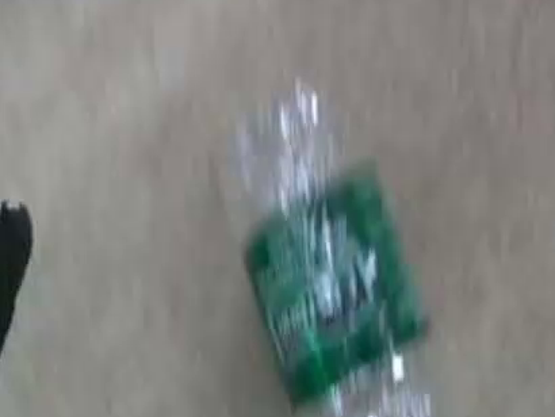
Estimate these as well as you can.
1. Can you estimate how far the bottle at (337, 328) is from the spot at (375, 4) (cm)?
13.5 cm.
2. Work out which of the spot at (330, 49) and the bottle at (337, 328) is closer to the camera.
The bottle at (337, 328).
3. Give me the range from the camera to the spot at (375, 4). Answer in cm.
30.6 cm.
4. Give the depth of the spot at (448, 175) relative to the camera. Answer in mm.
287 mm.
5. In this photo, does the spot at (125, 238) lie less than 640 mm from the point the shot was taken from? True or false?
True.
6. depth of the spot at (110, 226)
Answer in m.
0.289 m.
